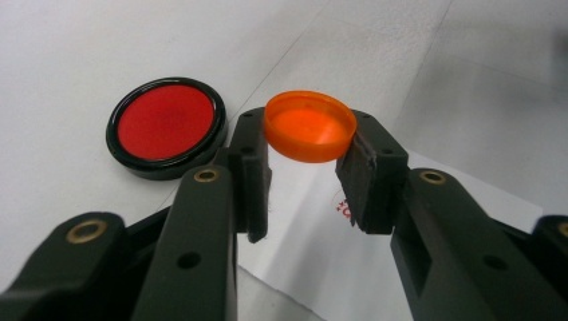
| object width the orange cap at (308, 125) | 2.6 cm |
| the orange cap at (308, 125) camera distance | 8.1 cm |
